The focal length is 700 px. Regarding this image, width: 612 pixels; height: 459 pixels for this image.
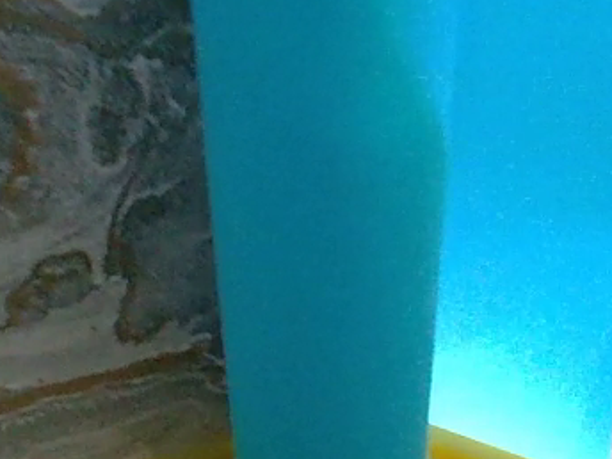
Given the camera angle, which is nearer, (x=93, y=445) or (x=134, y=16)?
(x=134, y=16)

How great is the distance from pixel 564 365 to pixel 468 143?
1.99 inches

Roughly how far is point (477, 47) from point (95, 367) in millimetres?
58

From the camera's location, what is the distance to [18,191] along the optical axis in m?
0.069

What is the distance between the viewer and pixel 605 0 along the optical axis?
87 mm

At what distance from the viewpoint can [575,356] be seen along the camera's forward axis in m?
0.117

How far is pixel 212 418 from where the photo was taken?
0.092 m

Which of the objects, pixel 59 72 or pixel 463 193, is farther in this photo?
pixel 463 193

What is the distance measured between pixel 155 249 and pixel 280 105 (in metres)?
0.041

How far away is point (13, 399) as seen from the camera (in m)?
0.079

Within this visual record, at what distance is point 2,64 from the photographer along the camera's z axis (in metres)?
0.063

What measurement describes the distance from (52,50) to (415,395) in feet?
0.146

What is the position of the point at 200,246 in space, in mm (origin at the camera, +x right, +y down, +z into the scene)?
(-12, 2, 80)

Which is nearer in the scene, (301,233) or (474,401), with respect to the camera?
(301,233)

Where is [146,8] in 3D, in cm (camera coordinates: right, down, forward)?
(-1.5, -2.1, 6.6)

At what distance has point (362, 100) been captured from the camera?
41mm

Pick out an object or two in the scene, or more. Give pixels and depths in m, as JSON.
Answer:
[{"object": "paper", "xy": [330, 216], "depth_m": 0.044}]

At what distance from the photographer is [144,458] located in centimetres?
9.0
